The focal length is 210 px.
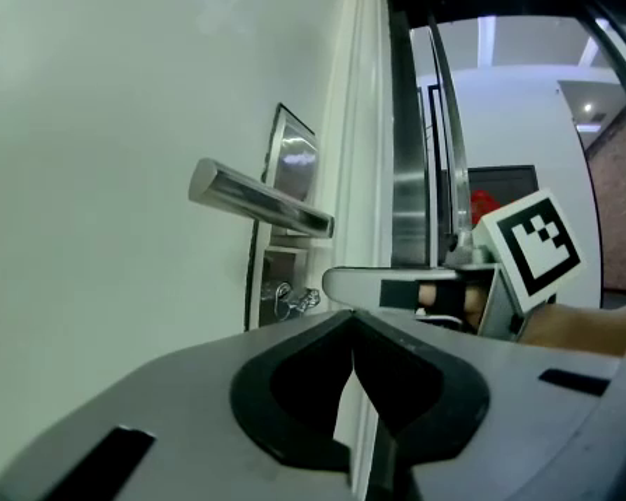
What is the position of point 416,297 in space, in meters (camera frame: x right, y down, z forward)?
(0.068, 0.033, 0.132)

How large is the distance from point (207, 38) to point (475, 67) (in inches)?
146.26

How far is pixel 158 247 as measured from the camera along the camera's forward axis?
131 mm

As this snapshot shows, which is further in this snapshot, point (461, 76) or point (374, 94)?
point (461, 76)

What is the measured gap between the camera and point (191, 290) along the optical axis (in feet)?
0.501

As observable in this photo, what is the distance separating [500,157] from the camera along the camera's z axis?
1.747 meters

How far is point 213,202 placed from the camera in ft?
0.316

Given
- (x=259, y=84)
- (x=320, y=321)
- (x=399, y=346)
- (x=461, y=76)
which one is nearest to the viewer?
(x=399, y=346)

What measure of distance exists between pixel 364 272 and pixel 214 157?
14.9 centimetres

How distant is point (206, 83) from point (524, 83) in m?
3.835

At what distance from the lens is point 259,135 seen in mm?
186

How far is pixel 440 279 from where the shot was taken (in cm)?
12.4

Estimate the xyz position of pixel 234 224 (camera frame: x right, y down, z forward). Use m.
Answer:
(-0.068, -0.021, 0.179)

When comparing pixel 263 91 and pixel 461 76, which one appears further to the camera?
pixel 461 76

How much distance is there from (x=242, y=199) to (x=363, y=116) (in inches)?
11.26

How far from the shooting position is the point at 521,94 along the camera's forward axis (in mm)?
1493

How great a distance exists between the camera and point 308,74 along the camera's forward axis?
0.749 ft
